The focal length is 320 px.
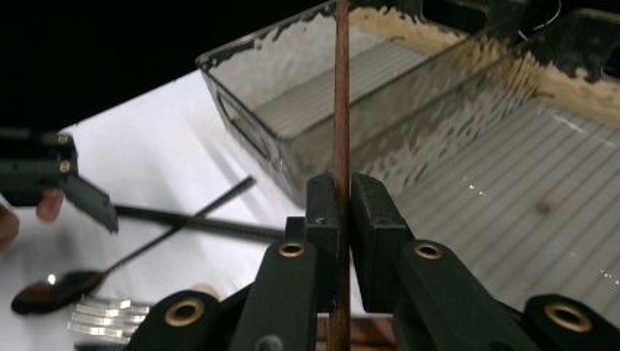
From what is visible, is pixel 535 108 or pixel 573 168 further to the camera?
pixel 535 108

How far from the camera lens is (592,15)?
245mm

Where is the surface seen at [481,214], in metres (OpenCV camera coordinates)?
(0.123, 0.028, 0.226)

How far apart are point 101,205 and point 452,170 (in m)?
0.252

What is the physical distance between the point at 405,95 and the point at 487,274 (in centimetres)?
13.5

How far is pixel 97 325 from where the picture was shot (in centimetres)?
21.4

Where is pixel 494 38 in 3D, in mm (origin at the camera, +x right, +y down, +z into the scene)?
(157, -116, 267)

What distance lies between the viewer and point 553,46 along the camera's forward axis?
0.260m

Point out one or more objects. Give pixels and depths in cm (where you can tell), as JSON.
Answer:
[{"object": "spoon", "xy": [44, 291], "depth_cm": 21.9}, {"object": "thin brown stick", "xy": [339, 110]}]

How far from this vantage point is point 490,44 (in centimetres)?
26.9

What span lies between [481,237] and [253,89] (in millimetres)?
253

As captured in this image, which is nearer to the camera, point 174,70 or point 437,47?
point 437,47

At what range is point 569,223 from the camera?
0.211m

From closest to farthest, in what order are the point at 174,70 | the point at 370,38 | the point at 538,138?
the point at 538,138
the point at 370,38
the point at 174,70

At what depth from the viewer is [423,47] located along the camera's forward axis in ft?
1.246

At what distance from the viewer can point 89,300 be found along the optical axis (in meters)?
0.225

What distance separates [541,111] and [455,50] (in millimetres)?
114

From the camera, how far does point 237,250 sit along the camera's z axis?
0.237m
